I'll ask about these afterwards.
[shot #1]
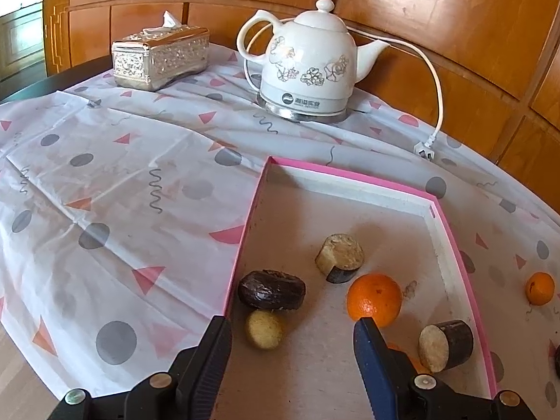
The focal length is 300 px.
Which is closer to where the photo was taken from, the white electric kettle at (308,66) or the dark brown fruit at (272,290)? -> Closer: the dark brown fruit
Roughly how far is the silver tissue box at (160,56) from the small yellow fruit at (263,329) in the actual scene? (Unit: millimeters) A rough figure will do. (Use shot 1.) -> Straight line: 488 mm.
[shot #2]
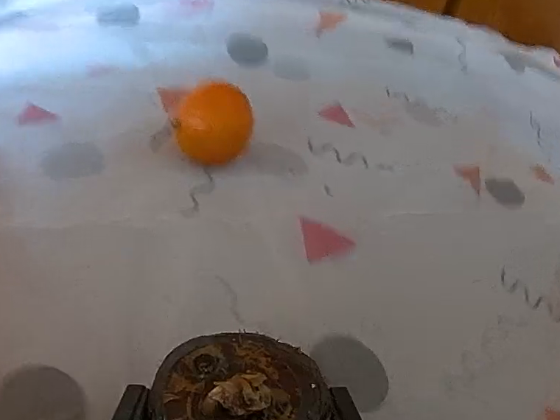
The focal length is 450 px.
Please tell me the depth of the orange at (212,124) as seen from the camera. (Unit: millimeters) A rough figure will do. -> Depth: 195 mm.
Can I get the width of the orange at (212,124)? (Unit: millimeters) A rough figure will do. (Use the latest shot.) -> My estimate is 38 mm.
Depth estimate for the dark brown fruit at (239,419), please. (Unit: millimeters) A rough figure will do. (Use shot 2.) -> Maybe 97 mm.
